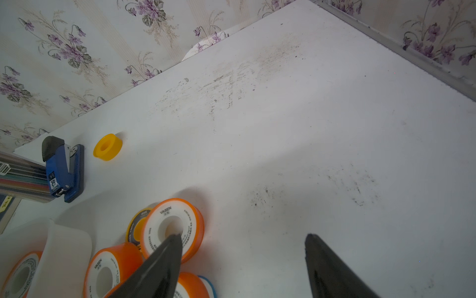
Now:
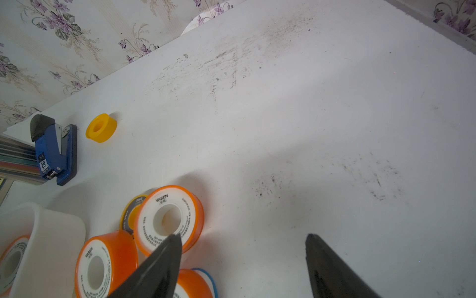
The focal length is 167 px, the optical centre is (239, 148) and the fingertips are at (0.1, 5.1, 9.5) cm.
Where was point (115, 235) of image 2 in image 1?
[121, 247]
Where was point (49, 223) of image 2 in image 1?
[59, 237]
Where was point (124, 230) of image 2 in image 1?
[130, 242]
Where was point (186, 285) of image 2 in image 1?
[186, 285]
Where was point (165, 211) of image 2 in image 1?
[168, 223]
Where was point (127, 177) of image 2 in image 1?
[132, 192]
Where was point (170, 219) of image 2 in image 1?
[173, 230]
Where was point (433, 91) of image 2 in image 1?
[402, 109]
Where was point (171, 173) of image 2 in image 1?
[173, 188]
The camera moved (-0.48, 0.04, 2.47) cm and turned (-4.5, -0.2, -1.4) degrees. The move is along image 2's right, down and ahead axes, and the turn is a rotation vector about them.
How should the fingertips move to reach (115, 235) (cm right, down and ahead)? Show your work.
Same point in image 1: (121, 247)
Lens distortion: small
Corrected for the turn = (121, 247) rotated by (4.5, 0.2, 1.4) degrees = (125, 227)
Parallax in x = 125 - 115 = 10 px
Pixels from centre = 125 - 239 = -114 px
Depth = (focal length * move right - pixels from centre * move ahead) / parallax = (167 * (-0.48) - (-114) * 2.47) / 10 = (-80.16 - (-281.58)) / 10 = 201.42 / 10 = 20.1 cm
Right of the camera ≈ -14.9 cm
Down from the camera ≈ 9.8 cm
From the fingertips = (right, down, depth) - fingertips = (-14.9, 9.8, 20.1) - (0.1, 5.1, 9.5) = (-15.0, 4.7, 10.6) cm
Between the fingers? no
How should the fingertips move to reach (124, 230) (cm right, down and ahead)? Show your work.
Same point in image 1: (130, 242)
Lens distortion: small
Corrected for the turn = (130, 242) rotated by (4.5, 0.2, 1.4) degrees = (133, 223)
Parallax in x = 133 - 124 = 9 px, too small to triangulate
Depth ≈ 21.1 cm
Right of the camera ≈ -14.5 cm
Down from the camera ≈ 9.7 cm
From the fingertips = (right, down, depth) - fingertips = (-14.5, 9.7, 21.1) - (0.1, 5.1, 9.5) = (-14.6, 4.6, 11.6) cm
Between the fingers? no
